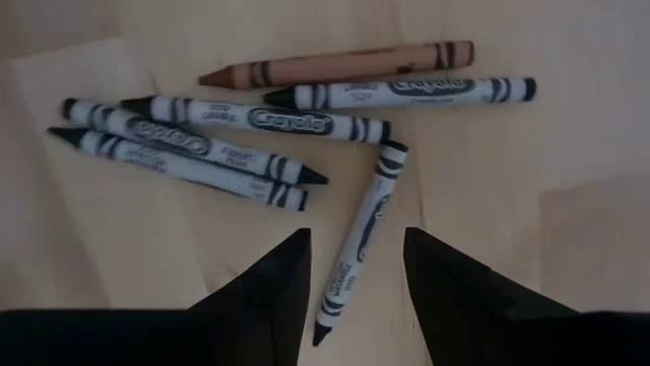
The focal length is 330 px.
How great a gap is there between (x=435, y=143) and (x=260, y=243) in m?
0.08

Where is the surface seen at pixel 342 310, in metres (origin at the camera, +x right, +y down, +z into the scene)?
(0.005, 0.051, 0.133)

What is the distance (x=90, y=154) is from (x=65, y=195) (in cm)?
2.0

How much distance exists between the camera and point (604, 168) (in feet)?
0.40

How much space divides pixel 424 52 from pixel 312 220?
7.0 cm

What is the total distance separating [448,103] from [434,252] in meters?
0.05

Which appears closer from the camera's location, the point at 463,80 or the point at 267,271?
the point at 267,271

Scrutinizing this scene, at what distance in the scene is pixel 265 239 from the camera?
12.7 cm

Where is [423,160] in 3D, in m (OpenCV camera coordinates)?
(0.034, -0.009, 0.120)

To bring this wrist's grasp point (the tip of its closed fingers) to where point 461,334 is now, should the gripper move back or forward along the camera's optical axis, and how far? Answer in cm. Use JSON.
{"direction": "back", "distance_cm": 4.1}

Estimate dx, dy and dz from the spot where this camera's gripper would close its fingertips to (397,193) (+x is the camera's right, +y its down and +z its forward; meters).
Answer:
(0.015, -0.015, 0.014)

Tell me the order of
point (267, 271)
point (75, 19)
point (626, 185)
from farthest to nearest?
point (626, 185), point (75, 19), point (267, 271)

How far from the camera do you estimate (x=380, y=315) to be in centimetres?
13.8

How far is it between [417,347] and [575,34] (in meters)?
0.13

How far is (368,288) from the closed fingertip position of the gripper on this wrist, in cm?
3.5

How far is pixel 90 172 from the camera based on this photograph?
119 millimetres

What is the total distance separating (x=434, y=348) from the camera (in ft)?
0.27

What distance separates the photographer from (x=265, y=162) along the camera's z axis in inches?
4.43

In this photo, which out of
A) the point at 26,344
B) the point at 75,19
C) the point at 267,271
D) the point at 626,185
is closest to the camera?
the point at 26,344

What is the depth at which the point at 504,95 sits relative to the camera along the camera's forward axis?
10.8 centimetres

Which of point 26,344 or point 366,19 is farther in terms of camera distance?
point 366,19

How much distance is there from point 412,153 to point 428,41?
1.49 inches

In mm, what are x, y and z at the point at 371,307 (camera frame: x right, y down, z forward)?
(18, 51, 137)

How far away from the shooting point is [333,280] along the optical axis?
13.0 cm

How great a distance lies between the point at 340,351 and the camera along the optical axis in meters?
0.14

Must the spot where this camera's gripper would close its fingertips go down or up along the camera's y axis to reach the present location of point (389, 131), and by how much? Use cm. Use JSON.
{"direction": "up", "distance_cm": 3.6}
